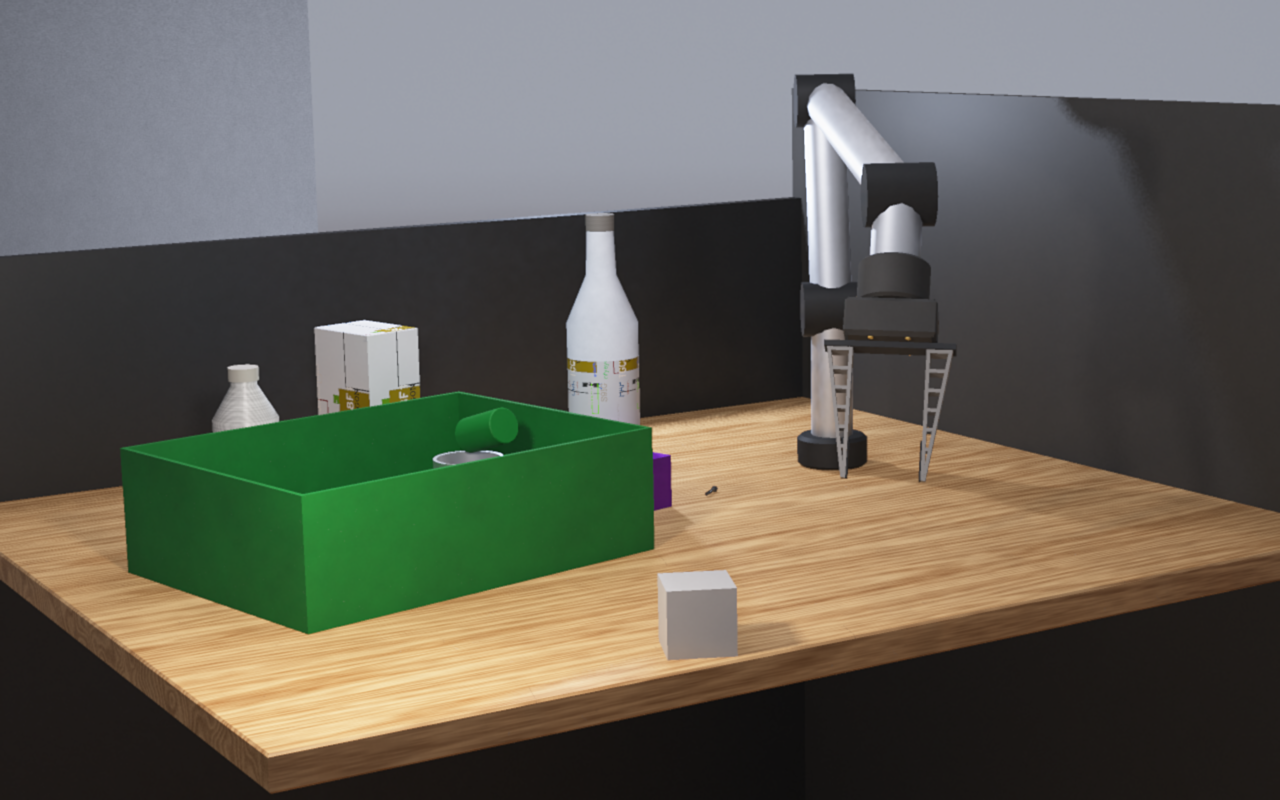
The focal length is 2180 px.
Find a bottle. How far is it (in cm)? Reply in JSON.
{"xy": [603, 335], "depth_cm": 228.6}
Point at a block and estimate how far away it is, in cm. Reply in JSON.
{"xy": [697, 615], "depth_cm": 174.3}
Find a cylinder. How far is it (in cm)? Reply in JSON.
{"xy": [486, 430], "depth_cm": 212.2}
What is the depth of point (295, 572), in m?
1.84
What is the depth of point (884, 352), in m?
2.02
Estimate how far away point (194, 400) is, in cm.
246.7
